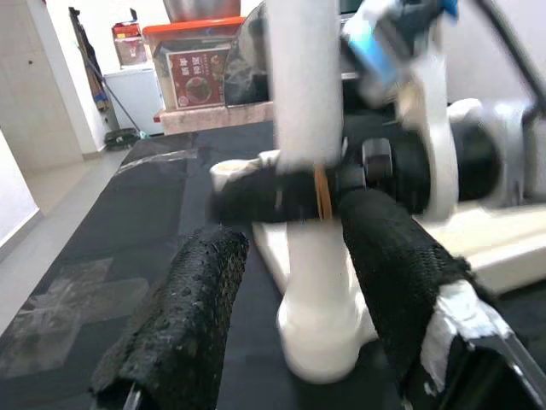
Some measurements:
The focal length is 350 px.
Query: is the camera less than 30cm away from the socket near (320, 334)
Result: Yep
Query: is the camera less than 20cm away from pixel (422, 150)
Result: Yep
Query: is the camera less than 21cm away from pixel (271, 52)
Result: Yep
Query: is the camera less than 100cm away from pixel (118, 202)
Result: Yep
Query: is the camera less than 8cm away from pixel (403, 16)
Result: Nope
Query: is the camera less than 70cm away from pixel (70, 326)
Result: Yep
